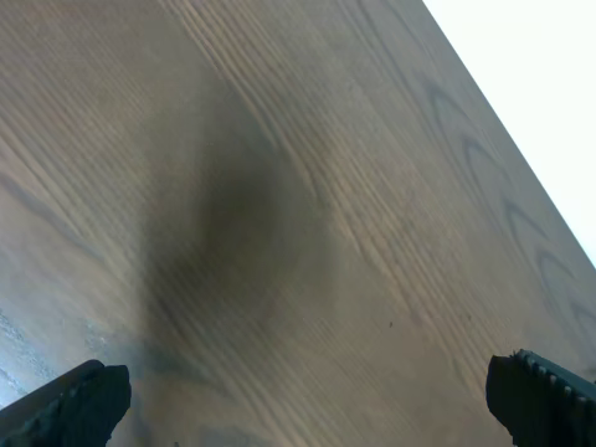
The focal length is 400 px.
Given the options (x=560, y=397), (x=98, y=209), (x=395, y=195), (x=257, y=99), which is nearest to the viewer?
(x=560, y=397)

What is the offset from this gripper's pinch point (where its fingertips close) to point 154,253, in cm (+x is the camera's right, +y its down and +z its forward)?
(-11.2, -1.1, 21.8)

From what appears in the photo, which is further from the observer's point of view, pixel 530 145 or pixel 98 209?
pixel 530 145

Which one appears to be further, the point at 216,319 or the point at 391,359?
the point at 391,359

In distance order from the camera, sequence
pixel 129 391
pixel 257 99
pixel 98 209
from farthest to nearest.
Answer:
pixel 257 99 > pixel 98 209 > pixel 129 391

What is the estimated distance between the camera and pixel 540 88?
0.512 metres

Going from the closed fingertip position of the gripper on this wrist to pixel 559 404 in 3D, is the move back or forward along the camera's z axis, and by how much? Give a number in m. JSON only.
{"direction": "back", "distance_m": 0.025}

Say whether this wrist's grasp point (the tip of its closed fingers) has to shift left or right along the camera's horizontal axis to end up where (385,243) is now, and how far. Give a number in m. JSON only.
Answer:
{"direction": "right", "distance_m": 0.092}

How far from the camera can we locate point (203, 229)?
335 mm

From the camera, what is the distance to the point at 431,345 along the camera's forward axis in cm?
43.4

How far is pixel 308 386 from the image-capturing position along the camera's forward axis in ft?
1.169

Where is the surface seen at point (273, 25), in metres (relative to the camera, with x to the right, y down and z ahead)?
(-0.024, -0.197, 0.400)

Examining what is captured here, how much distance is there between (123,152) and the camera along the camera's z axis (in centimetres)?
31.5

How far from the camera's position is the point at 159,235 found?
1.041ft

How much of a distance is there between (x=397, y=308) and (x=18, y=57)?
1.285 ft

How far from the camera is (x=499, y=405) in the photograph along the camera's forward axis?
8.9cm

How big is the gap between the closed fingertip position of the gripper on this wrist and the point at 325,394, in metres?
0.295

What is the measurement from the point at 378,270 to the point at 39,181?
30.5cm

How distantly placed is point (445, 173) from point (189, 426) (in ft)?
1.268

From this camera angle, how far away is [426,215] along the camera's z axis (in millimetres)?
462

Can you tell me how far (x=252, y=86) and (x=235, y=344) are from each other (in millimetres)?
233

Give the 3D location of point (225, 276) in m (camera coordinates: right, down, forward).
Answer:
(-0.060, 0.044, 0.337)

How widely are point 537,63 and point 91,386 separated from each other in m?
0.586

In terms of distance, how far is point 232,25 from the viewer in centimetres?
37.9

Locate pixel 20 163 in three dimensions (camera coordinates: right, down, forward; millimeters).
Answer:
(-192, -42, 280)

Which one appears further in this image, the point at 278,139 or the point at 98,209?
the point at 278,139

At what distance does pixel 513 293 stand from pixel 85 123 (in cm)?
51.9
